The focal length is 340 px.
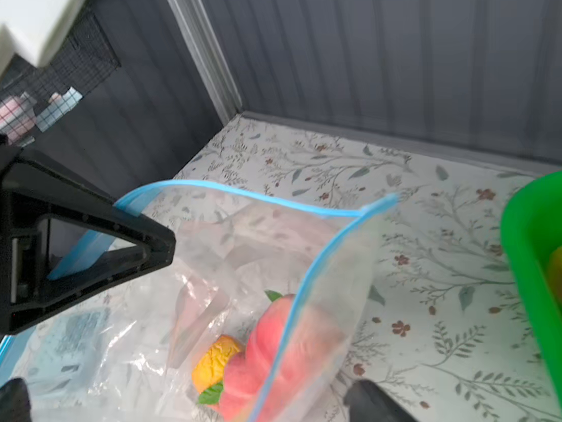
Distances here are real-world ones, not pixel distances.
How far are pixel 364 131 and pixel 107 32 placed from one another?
0.493m

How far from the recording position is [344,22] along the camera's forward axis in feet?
1.725

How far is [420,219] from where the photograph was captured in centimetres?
48.6

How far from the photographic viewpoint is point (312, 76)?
0.630 meters

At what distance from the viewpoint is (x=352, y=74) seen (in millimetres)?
579

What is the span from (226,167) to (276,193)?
0.473 ft

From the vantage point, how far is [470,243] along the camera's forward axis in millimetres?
451

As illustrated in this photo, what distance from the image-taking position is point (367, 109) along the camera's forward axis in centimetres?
61.2

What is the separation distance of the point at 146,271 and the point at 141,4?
642 millimetres

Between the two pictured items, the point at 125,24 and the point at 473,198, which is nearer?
the point at 473,198

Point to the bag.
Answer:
[142,378]

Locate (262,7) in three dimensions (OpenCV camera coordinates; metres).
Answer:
(-0.036, -0.324, 0.587)

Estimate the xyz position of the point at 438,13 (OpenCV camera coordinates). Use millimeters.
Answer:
(174, -214, 452)

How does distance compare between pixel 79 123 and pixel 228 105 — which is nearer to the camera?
pixel 79 123

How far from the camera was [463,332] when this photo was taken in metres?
0.393

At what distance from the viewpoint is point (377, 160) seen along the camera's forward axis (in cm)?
57.2

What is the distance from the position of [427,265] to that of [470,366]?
0.106 m

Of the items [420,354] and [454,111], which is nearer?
[420,354]
